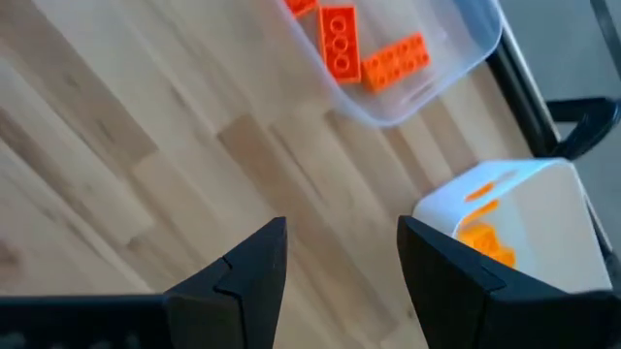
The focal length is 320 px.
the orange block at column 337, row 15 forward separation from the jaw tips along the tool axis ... 8.3 inches
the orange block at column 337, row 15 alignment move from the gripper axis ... 0.3 inches right, 3.5 inches up
